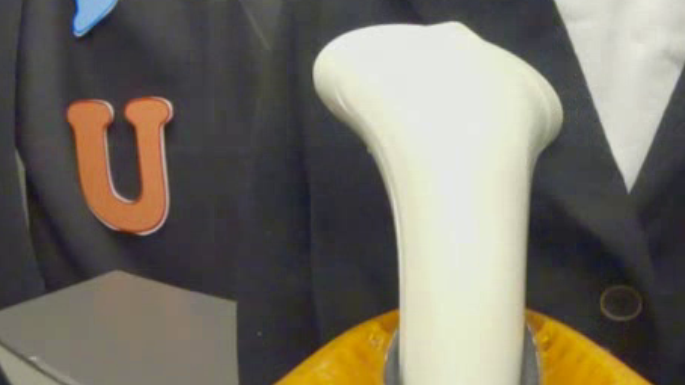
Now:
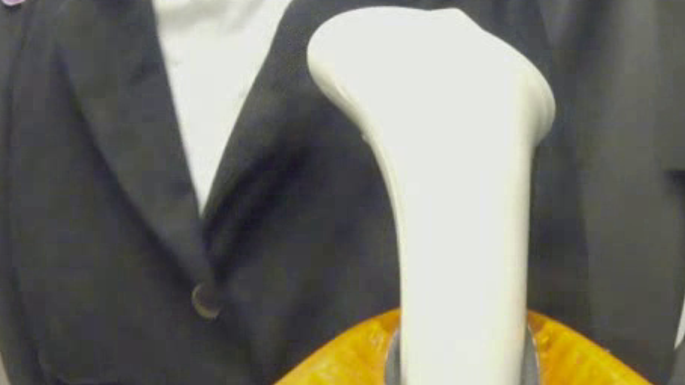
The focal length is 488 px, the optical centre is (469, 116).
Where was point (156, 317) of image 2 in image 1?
hidden
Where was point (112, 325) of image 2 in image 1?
hidden
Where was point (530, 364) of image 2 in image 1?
on the gripper
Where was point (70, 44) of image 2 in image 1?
out of view
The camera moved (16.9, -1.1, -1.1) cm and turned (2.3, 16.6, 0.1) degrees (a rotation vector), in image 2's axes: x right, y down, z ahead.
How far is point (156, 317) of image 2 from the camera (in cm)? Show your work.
In image 1: hidden, so can't triangulate
Depth ~ 22.2 cm
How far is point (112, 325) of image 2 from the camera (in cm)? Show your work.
In image 1: hidden, so can't triangulate
Depth ~ 21.3 cm
